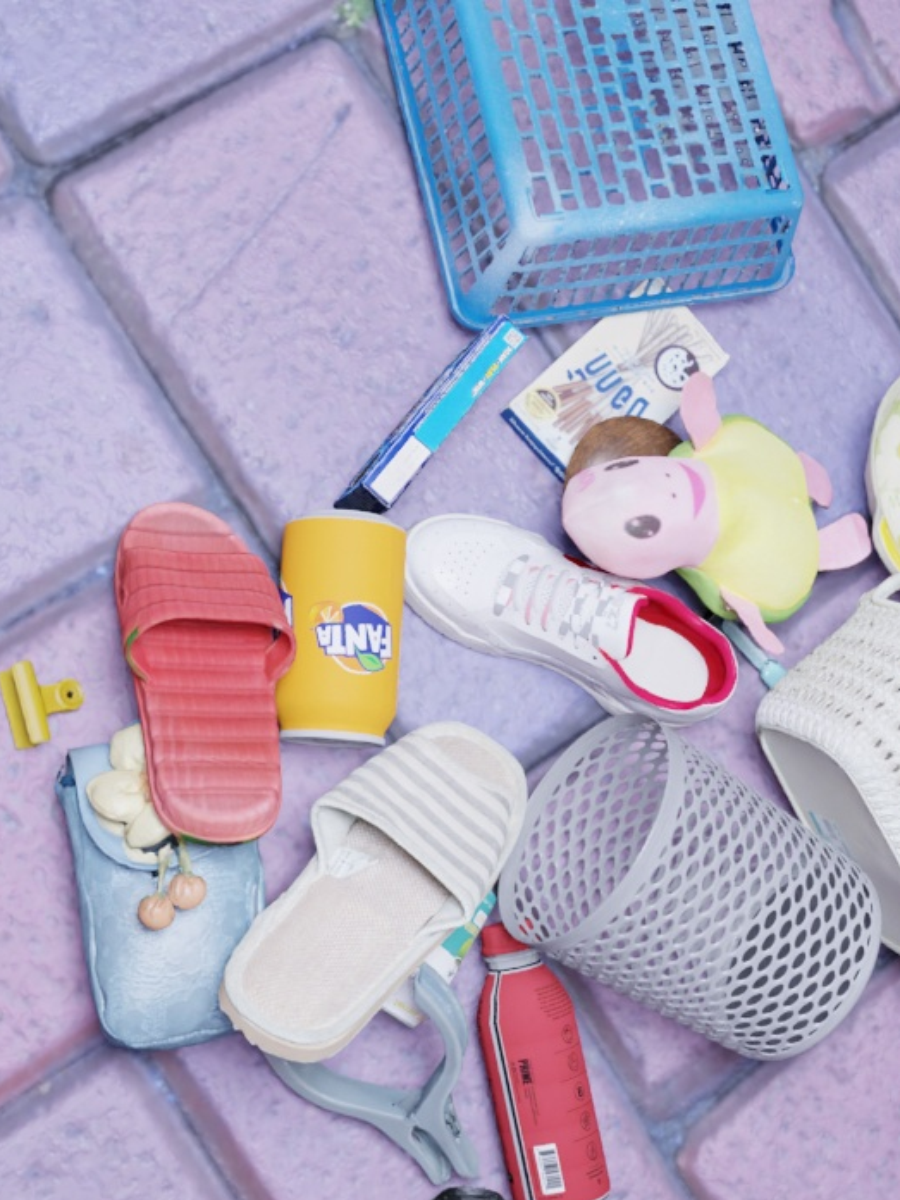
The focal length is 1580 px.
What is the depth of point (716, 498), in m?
0.976
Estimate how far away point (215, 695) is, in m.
0.908
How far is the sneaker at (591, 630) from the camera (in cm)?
101.9
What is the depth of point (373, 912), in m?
0.910
